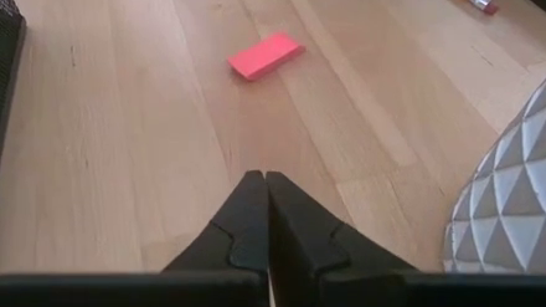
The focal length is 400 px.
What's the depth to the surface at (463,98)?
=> The depth is 9.4 inches.
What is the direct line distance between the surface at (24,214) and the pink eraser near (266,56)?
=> About 6.2 inches, straight-line.
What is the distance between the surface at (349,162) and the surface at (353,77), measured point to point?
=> It's about 2.5 inches.
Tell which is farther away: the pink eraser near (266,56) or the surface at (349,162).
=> The more distant is the pink eraser near (266,56).
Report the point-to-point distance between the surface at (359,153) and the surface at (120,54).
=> That's roughly 6.3 inches.
